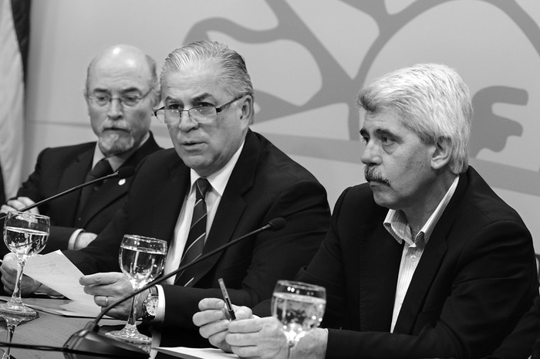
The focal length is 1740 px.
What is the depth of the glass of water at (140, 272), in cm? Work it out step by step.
Edge pixels: (145, 236), (127, 342)
Real size ~ 31.0 cm
Size in the image = sqrt((145 - 127)**2 + (342 - 236)**2) = 108 px
Distance from the camera = focal length * real size / size in the image = 1740 * 31.0 / 108 = 499.4 cm
